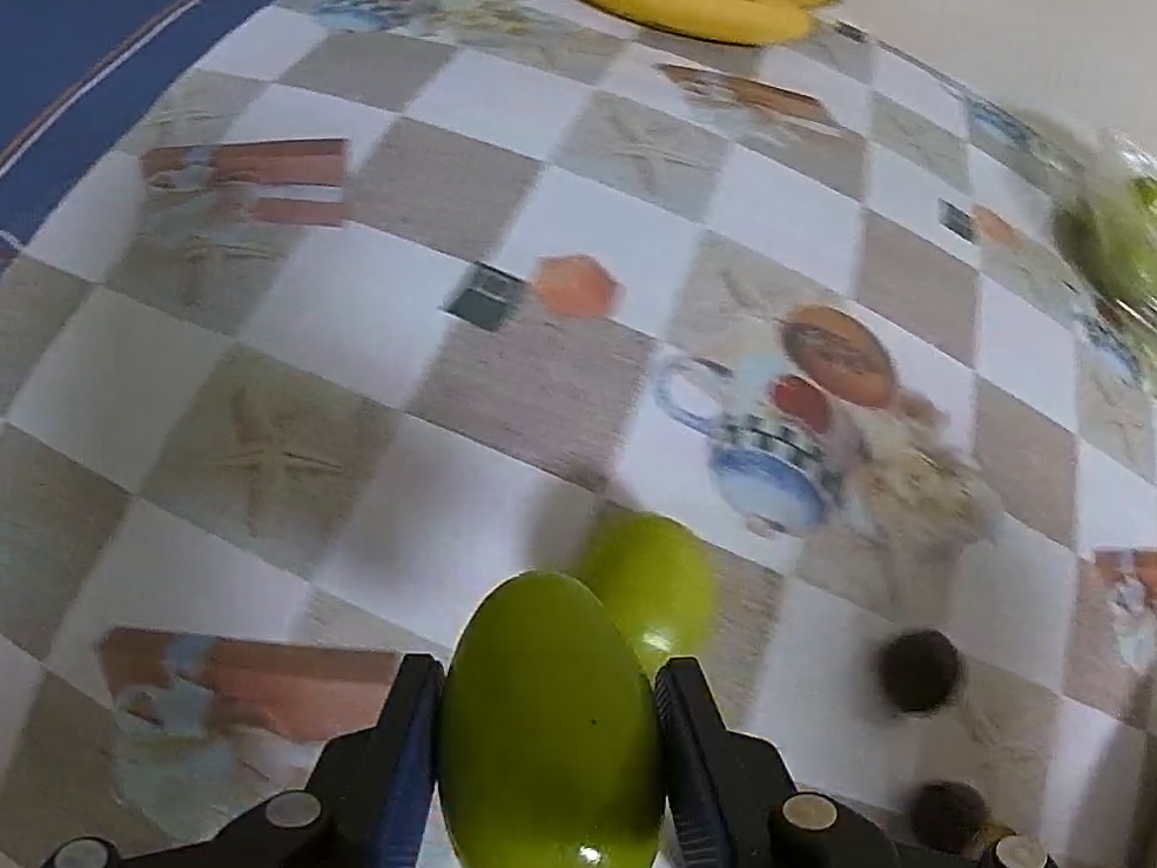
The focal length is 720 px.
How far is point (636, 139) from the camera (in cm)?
28.6
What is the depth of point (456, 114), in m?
0.278
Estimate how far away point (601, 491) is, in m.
0.225
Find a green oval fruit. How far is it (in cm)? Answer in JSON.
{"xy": [551, 788], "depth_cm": 9.5}
